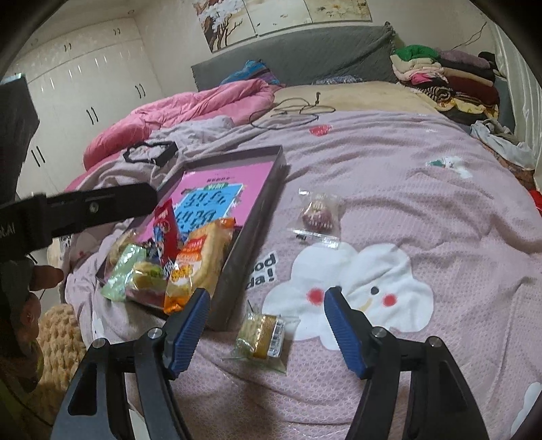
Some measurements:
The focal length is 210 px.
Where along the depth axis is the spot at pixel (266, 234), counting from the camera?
0.237 meters

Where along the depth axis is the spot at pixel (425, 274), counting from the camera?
0.144 meters

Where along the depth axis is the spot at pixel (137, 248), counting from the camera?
0.220 meters

